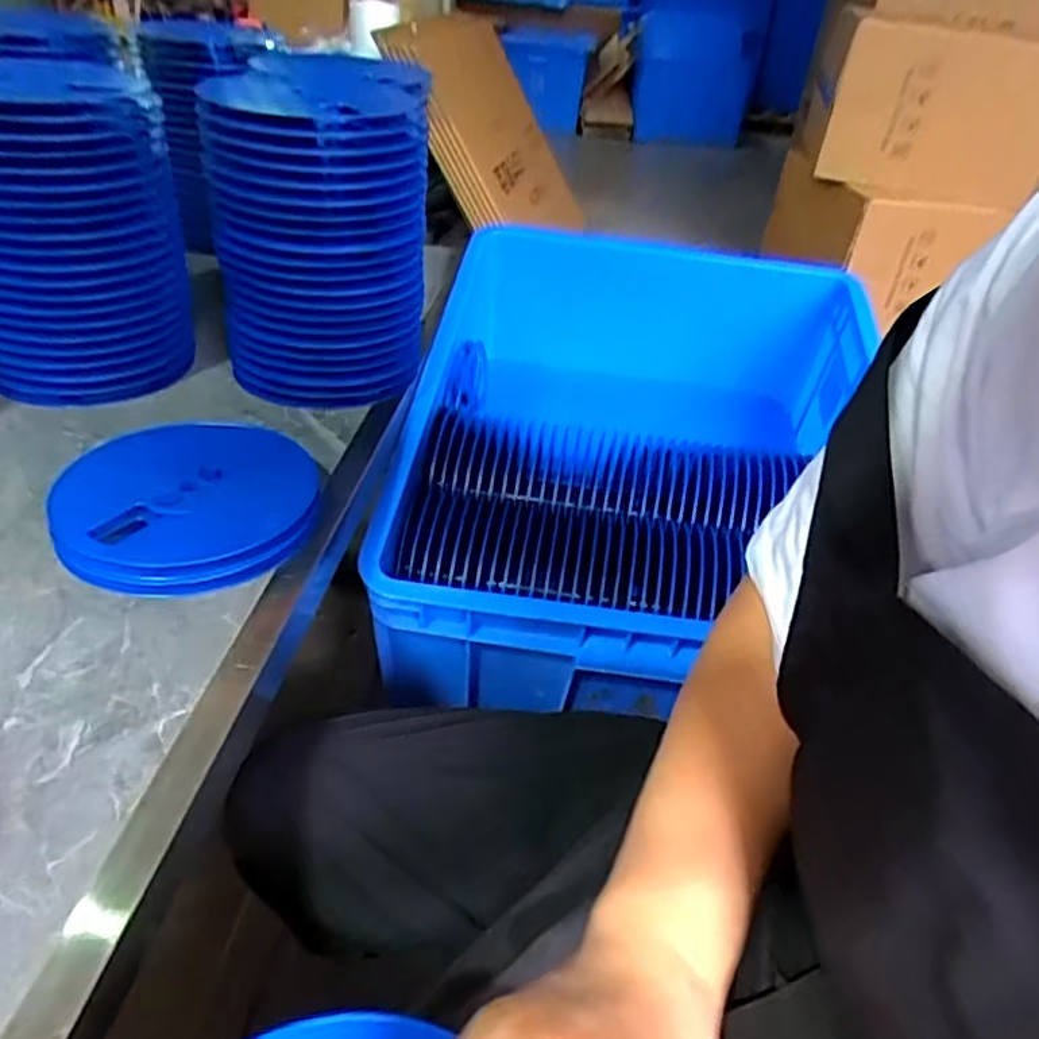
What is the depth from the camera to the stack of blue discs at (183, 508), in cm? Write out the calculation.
Opposite edges: (46, 508), (317, 508)
Physical size across the view ≈ 19.6 cm
Size in pixels = 317 - 46 = 271 px
Focal length ≈ 800 px
Depth = focal length · physical size / size in pixels = 800 · 19.6 / 271 = 57.9 cm
